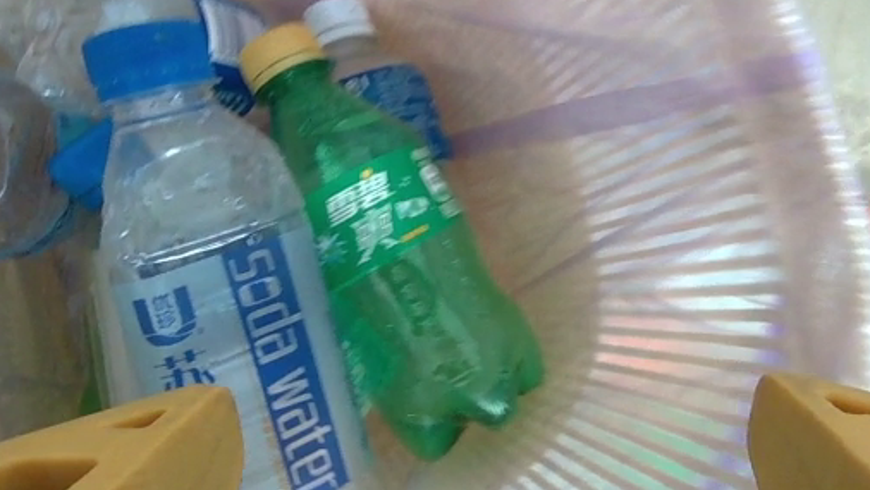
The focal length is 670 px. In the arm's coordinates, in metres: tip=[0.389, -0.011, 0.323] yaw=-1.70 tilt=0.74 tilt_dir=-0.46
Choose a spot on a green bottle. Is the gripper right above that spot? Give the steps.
Green bottle: at (394, 270)
Spot straight below the gripper: (371, 358)
Error right in the image: about 0.005 m
Error up in the image: about 0.028 m
Image right, in the arm's axes = (cos(yaw), sin(yaw)) = (cos(-1.70), sin(-1.70)) = (-0.129, -0.992)
Image up, in the arm's axes = (-sin(yaw), cos(yaw)) = (0.992, -0.129)
Move = error right * image right + error up * image up = 0.005 * (-0.129, -0.992) + 0.028 * (0.992, -0.129) = (0.027, -0.009) m
New position = tip + move = (0.389, -0.011) + (0.027, -0.009) = (0.416, -0.020) m
Distance to move = sqrt(0.027^2 + (-0.009)^2) = 0.028 m
Lined up (within 0.02 m)? 0.028 >= 0.02, so no
